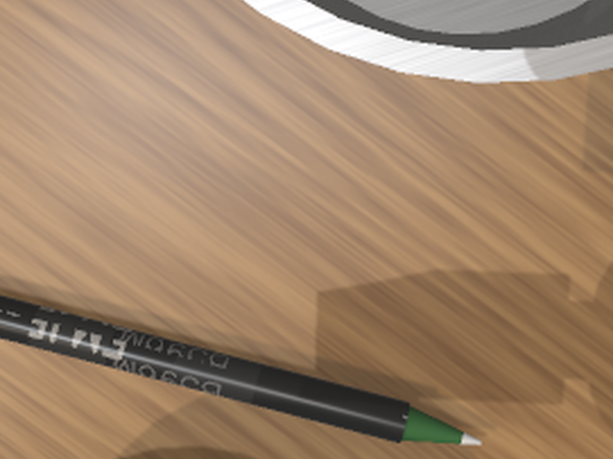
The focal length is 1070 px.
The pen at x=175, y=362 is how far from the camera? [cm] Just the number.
19.1
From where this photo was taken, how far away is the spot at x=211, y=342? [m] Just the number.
0.197
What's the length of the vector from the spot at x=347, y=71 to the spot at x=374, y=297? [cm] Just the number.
4.1
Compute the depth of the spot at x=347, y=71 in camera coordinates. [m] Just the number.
0.184
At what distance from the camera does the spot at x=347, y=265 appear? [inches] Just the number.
7.5
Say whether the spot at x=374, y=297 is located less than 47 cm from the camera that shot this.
Yes
